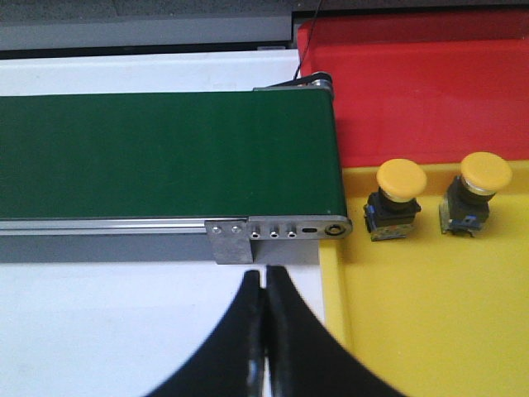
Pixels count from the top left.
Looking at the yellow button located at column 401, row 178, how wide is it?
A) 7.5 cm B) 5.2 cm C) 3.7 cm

C

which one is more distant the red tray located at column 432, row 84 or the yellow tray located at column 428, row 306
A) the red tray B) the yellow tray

A

